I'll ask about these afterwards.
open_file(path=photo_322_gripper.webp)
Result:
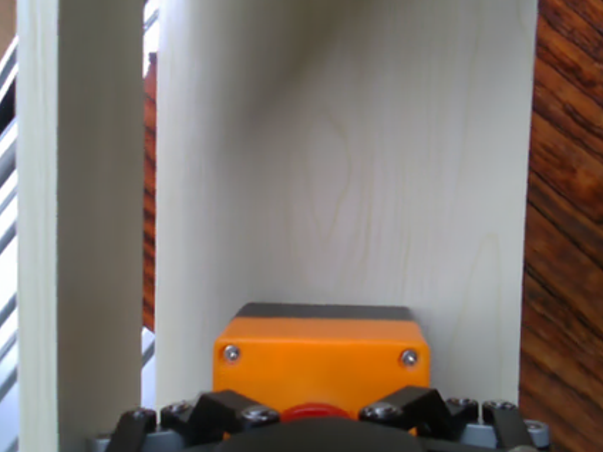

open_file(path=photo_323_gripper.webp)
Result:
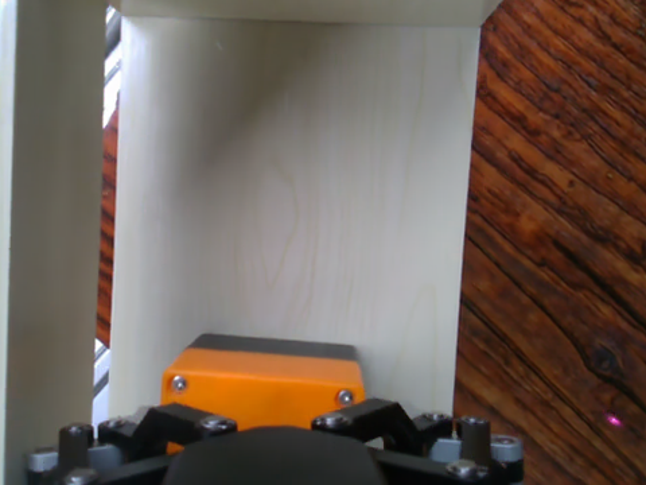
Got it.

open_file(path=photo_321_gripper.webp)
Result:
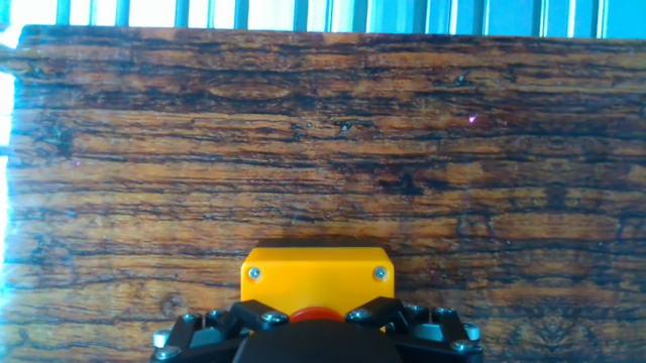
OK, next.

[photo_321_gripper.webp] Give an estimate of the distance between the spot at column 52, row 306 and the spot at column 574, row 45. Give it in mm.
Around 392 millimeters.
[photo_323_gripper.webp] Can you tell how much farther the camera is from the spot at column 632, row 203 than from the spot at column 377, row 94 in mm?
That's about 259 millimeters.
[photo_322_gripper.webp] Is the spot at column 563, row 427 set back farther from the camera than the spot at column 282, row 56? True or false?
true
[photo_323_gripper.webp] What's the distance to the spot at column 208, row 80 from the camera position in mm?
Roughly 295 millimeters from the viewpoint.
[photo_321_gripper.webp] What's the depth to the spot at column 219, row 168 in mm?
About 308 millimeters from the camera.
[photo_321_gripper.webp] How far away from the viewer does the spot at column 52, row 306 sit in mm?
Somewhere near 308 millimeters.
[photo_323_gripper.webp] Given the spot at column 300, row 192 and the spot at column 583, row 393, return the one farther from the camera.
The spot at column 583, row 393.
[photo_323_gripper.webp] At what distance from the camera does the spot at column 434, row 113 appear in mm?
Maybe 295 millimeters.
